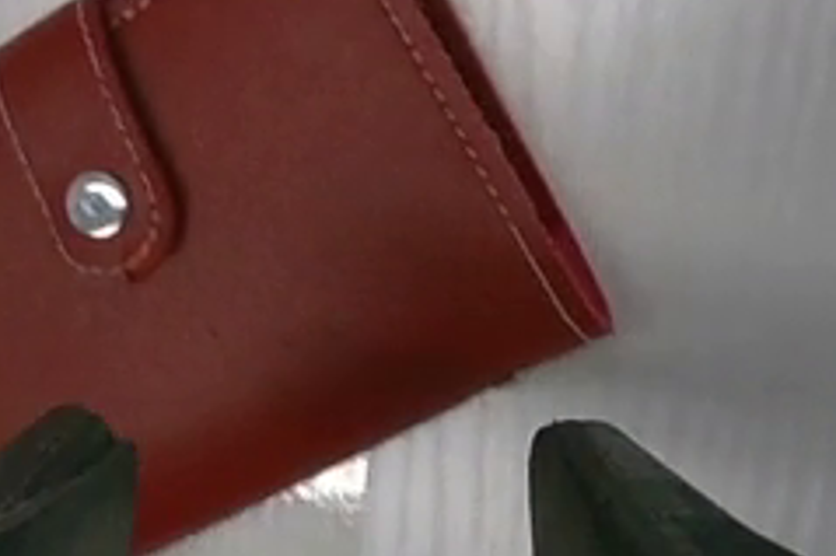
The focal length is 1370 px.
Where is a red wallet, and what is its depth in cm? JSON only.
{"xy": [236, 211], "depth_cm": 19.7}
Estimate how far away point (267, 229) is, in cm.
19.6
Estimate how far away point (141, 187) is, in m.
0.197
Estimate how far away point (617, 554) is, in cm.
10.4
